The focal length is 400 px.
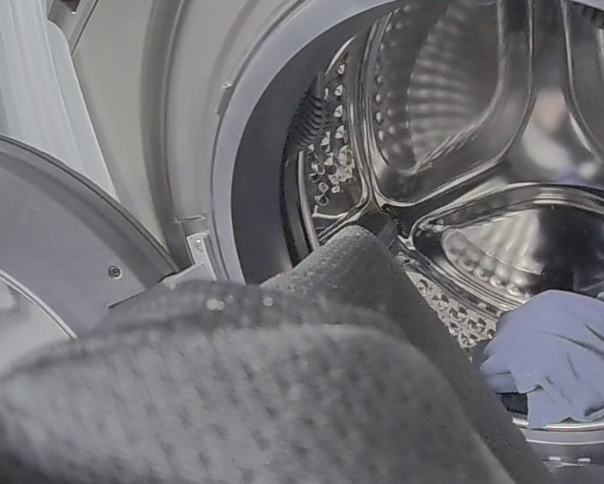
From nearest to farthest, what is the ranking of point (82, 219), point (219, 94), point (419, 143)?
1. point (219, 94)
2. point (82, 219)
3. point (419, 143)

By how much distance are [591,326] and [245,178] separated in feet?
0.938

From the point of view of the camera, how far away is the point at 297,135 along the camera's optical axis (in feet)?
0.813

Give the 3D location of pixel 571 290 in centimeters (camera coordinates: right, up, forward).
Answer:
(33.8, -8.0, 46.2)

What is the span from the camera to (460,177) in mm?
442

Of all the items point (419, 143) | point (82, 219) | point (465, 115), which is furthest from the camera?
point (419, 143)

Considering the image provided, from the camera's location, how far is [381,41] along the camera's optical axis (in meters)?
0.440

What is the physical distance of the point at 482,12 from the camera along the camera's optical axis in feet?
1.117

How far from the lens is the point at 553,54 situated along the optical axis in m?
0.297

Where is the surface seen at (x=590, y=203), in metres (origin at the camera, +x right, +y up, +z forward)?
(0.286, 0.023, 0.347)

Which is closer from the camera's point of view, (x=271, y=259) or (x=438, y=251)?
(x=271, y=259)

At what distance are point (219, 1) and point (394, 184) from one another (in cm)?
38.4

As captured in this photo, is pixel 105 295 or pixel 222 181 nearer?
pixel 222 181

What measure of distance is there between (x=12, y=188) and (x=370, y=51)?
404 millimetres

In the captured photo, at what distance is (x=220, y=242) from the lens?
261 millimetres

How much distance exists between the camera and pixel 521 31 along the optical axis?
311mm

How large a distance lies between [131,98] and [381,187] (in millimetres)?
356

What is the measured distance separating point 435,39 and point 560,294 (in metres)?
0.297

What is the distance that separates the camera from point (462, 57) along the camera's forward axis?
1.236 feet

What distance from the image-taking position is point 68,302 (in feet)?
0.888

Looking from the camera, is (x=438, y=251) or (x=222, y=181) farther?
(x=438, y=251)

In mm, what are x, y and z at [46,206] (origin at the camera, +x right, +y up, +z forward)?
(-173, 15, 255)

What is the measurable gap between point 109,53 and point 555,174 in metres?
0.418
